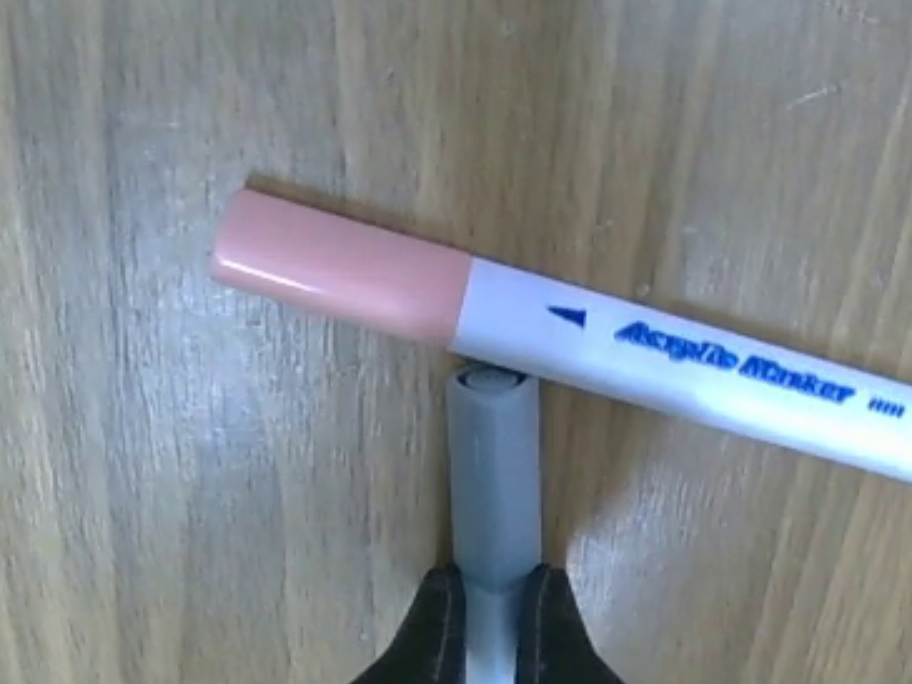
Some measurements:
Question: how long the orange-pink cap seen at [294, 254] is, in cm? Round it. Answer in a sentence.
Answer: Taking its longest dimension, the orange-pink cap seen at [294, 254] measures about 3cm.

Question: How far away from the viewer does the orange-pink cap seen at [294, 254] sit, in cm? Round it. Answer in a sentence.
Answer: By my estimate, the orange-pink cap seen at [294, 254] is 12cm from the camera.

